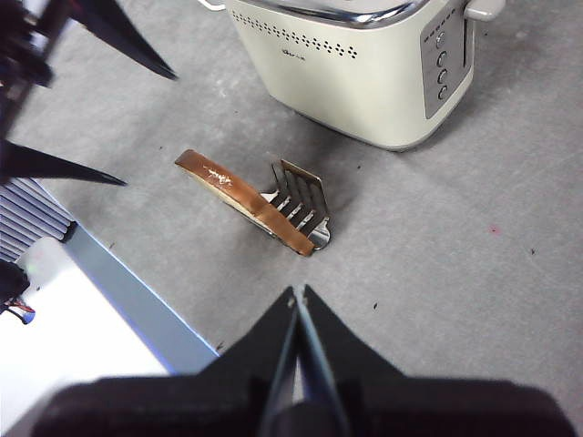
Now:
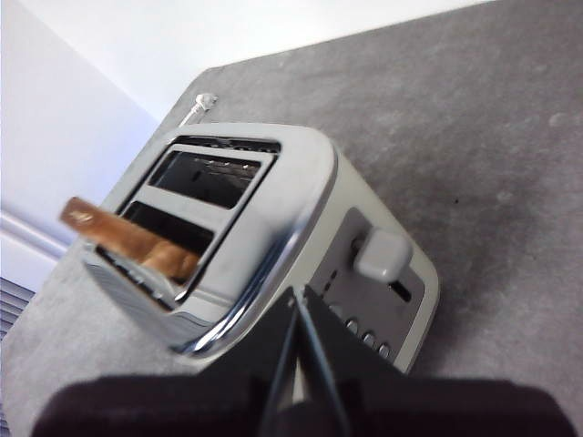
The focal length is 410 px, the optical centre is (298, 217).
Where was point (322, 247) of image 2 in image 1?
out of view
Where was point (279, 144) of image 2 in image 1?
out of view
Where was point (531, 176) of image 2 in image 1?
[542, 25]
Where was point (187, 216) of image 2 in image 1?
out of view
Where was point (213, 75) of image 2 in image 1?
out of view
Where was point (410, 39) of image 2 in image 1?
out of view
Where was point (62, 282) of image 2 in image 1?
[65, 59]
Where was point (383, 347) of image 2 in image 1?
[444, 88]
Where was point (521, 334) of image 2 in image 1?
[517, 110]
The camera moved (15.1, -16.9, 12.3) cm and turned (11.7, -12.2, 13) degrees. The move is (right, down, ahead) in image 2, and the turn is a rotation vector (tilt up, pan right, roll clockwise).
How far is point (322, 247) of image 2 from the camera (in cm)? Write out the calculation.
In image 1: out of view, so can't triangulate
Depth: about 21.6 cm
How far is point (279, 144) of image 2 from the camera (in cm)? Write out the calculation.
In image 1: out of view, so can't triangulate
Depth: about 25.6 cm
